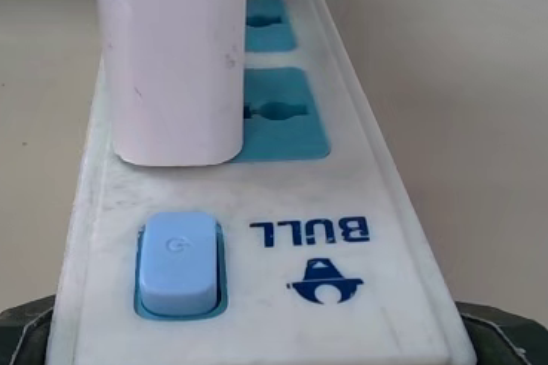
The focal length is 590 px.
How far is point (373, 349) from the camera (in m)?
0.07
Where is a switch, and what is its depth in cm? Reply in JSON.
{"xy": [178, 273], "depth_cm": 8.0}
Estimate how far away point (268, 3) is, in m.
0.15
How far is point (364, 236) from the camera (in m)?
0.09
